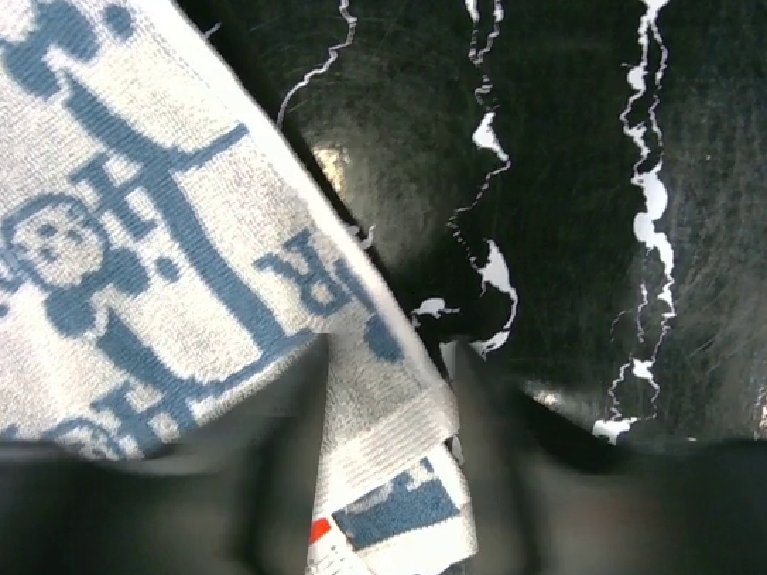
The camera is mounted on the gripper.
Relative to my fingertips, how far to the side is the towel at (141, 246)? Answer in a sentence.
Answer:
The left/right gap between the gripper fingers and the towel at (141, 246) measures 6.9 cm to the left.
Is the towel at (141, 246) beyond where the jaws end up after a 1 cm advance along their pointing direction?
Answer:
yes
